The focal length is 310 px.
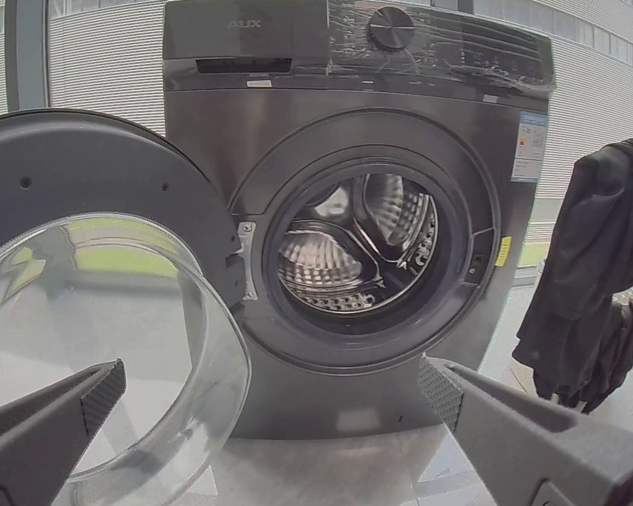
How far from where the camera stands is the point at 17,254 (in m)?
0.16

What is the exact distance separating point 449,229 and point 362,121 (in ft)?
0.74

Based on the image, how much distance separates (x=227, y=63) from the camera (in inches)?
13.09

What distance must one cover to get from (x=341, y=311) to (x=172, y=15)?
22.36 inches

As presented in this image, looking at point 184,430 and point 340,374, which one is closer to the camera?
point 184,430

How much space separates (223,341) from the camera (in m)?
0.31

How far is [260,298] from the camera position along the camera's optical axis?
1.634 ft

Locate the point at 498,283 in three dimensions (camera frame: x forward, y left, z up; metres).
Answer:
(0.545, -0.332, -0.062)

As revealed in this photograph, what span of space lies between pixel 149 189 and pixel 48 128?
10.7 centimetres

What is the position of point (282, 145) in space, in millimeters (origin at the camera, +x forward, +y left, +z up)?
(393, 43, 141)

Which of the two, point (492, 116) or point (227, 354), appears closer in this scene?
point (227, 354)

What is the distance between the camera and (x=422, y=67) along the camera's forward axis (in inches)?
14.15

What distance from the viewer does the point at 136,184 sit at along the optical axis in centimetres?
24.3

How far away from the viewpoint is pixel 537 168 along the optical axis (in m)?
0.46

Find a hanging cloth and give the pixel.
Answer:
[592,276]

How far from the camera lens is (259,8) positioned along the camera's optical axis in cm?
31.1

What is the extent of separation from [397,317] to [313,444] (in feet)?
1.20
